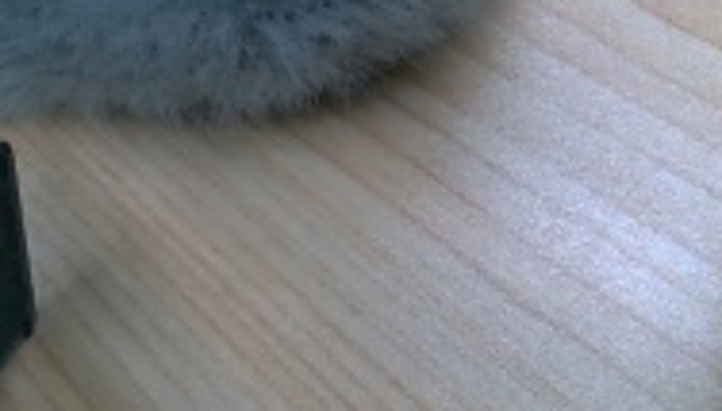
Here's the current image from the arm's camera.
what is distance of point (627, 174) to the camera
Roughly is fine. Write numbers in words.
Ten centimetres
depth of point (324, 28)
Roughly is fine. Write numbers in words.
Ten centimetres
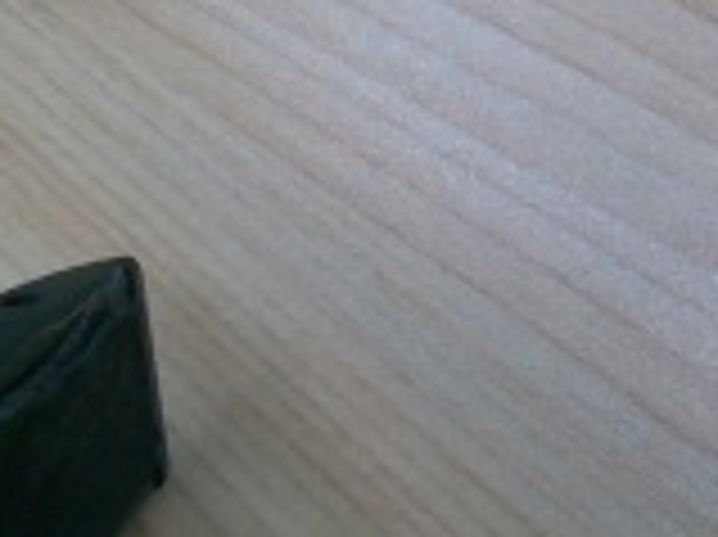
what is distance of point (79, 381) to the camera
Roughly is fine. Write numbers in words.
Eight centimetres
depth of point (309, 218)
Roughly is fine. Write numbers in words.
Eleven centimetres
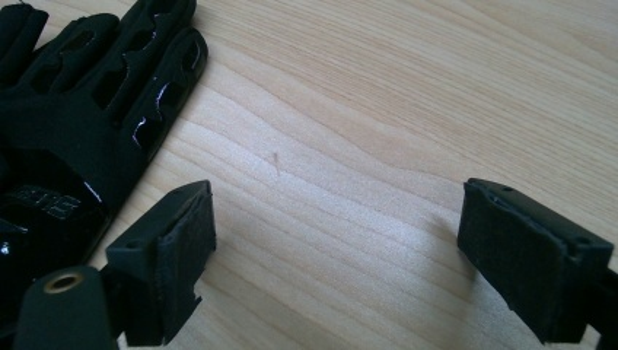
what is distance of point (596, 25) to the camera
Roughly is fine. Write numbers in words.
Sixteen centimetres
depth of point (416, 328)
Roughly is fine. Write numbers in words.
Nine centimetres
